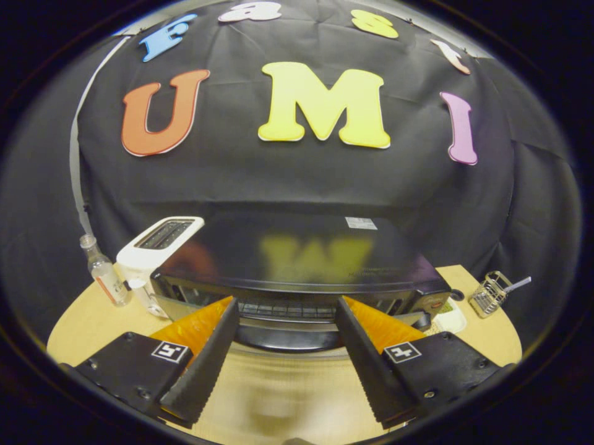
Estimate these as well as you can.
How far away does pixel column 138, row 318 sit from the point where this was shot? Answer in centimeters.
About 26.5 centimeters.

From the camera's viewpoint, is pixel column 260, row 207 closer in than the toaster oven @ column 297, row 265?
No.

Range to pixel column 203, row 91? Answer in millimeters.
About 391 millimeters.

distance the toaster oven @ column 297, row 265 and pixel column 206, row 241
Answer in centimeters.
About 13.6 centimeters.

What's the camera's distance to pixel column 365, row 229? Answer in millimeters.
About 313 millimeters.

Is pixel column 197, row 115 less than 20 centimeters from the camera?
No.

